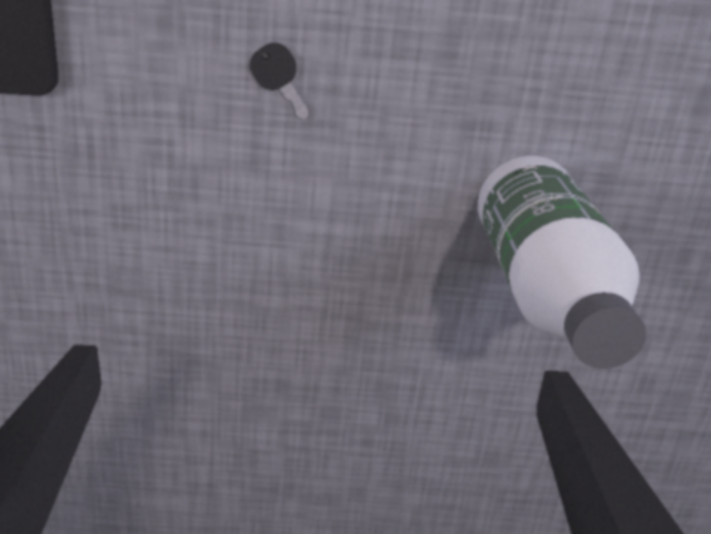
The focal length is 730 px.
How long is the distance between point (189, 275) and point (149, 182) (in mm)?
65

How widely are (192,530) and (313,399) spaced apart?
0.15 m

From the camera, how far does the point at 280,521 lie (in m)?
0.55

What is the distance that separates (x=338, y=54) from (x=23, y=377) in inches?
11.86

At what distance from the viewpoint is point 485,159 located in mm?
423

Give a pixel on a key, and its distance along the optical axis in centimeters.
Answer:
(277, 73), 39.2 centimeters

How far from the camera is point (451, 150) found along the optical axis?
420 mm

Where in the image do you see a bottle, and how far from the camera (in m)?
(562, 261), 0.328 m

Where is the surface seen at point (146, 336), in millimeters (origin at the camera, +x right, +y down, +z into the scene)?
(-136, 46, 474)

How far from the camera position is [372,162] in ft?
1.38

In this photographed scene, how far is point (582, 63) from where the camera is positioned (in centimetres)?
39.9

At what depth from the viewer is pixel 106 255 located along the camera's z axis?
44.5 cm

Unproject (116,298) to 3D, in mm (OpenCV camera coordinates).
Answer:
(-152, 20, 460)

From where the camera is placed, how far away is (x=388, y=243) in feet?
1.47

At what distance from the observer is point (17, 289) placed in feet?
1.49
